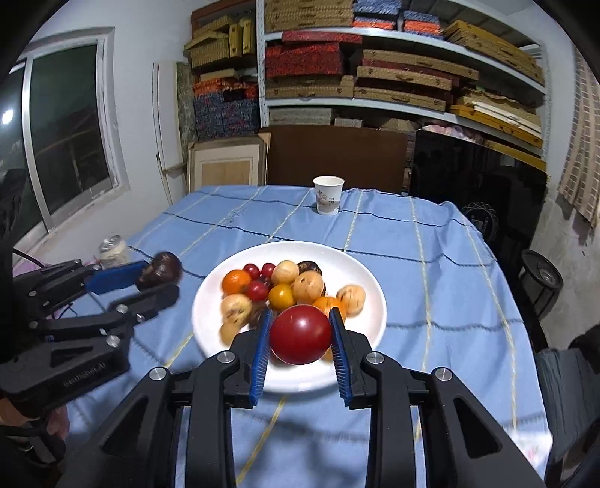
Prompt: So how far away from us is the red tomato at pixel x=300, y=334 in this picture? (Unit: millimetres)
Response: 104 mm

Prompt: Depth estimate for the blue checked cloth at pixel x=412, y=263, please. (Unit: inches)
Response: 15.8 in

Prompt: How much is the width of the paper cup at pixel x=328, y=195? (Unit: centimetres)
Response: 6.2 cm

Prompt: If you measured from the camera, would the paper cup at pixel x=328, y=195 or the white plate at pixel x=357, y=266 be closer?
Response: the white plate

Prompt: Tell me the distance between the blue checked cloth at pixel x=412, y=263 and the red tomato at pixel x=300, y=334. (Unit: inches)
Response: 14.3 in

